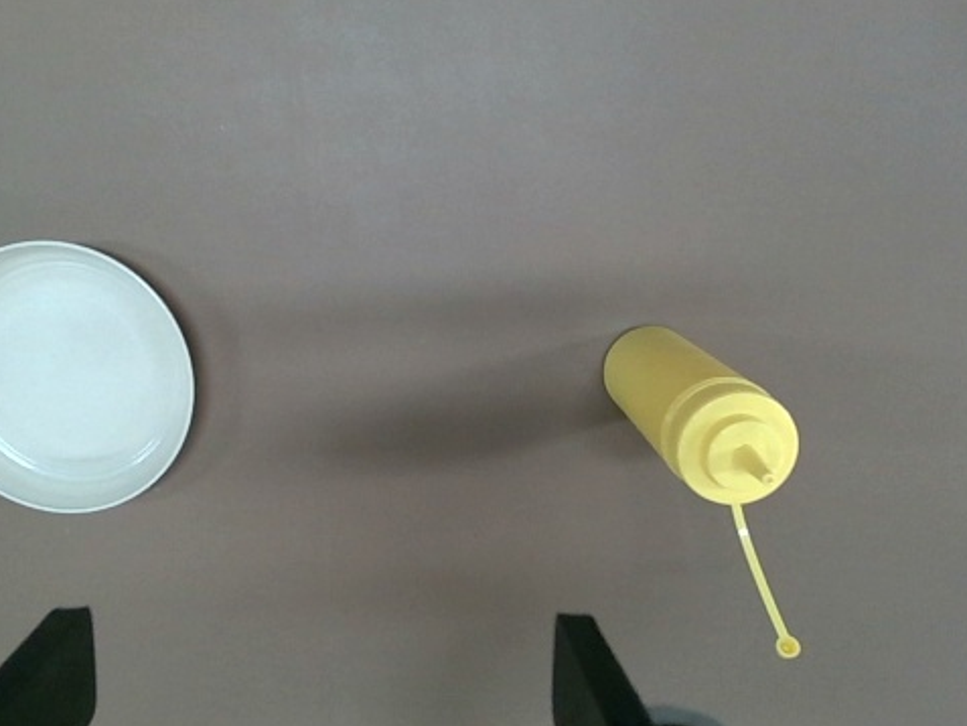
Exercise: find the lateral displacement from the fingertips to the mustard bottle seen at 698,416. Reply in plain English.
17.3 centimetres to the right.
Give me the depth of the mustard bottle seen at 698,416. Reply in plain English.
About 39.7 centimetres.
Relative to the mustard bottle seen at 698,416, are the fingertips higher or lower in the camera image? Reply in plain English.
The fingertips are lower in the camera image.
